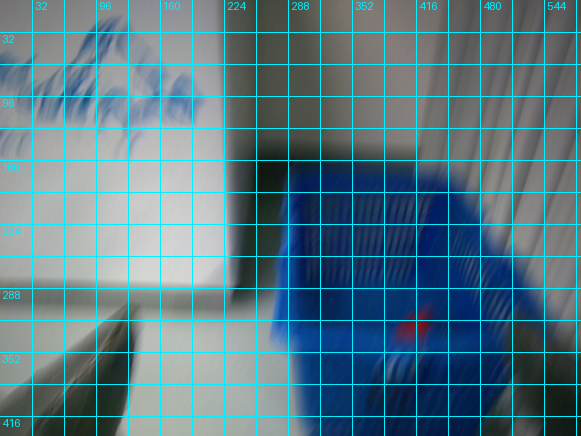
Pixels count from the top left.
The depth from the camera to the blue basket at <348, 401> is 634 millimeters.
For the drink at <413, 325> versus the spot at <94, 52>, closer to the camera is the spot at <94, 52>.
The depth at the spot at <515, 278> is 611 millimeters.
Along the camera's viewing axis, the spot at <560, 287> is 536 millimeters out.
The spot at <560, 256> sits 542 millimeters from the camera.
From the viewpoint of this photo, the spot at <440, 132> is 984 millimeters away.
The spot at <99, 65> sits 652 millimeters from the camera.
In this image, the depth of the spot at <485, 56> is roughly 759 millimeters.
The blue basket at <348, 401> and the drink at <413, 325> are 225 millimeters apart.
